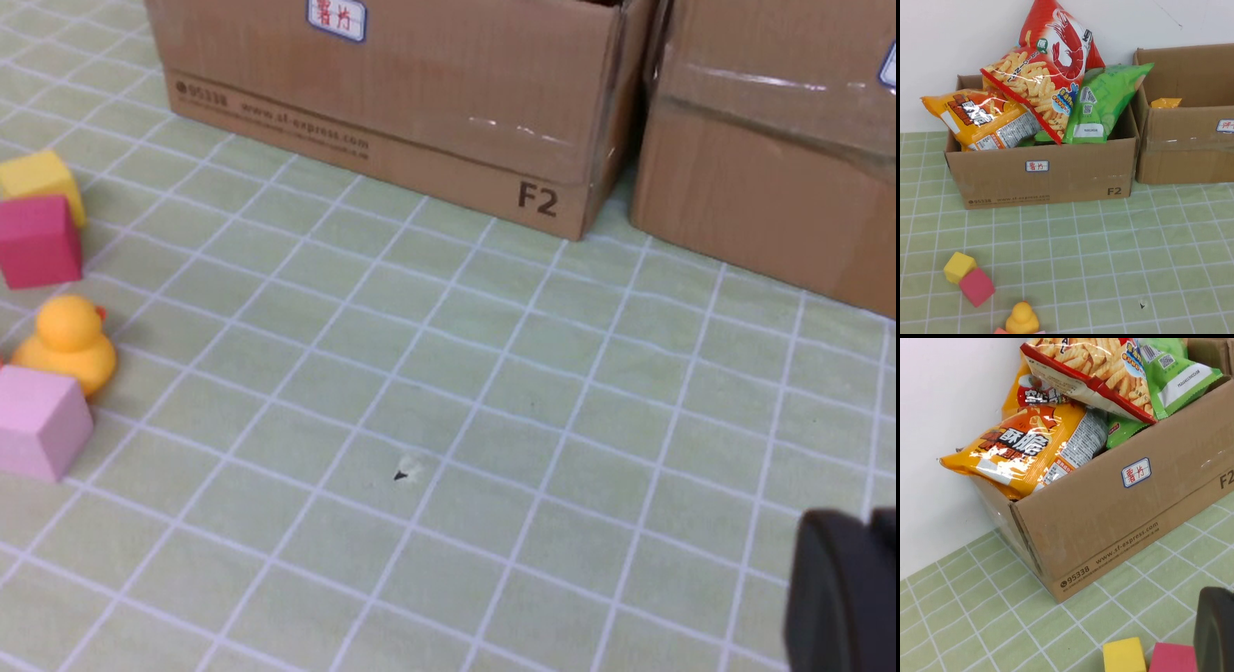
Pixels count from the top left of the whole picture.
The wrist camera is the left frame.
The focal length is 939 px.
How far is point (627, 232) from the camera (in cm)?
59.0
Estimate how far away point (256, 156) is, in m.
0.623
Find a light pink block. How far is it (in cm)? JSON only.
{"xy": [37, 418], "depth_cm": 41.0}
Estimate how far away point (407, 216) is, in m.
0.588
